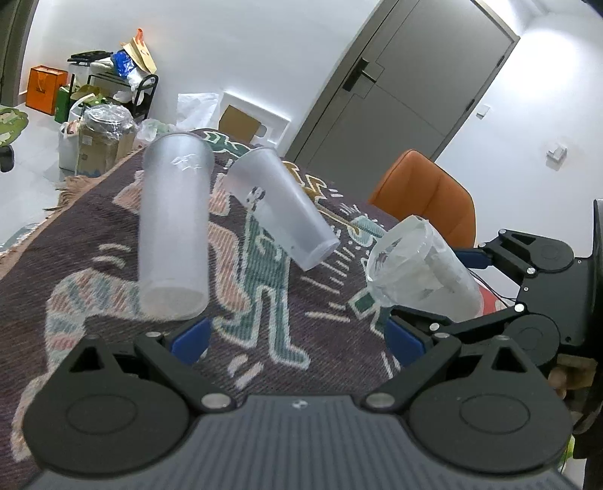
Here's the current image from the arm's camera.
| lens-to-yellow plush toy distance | No yellow plush toy visible |
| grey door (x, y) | (x=407, y=86) |
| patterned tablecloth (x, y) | (x=69, y=314) |
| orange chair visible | Y |
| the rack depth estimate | 1266 millimetres |
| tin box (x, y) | Not in frame |
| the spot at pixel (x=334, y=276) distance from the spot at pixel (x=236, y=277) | 137 millimetres |
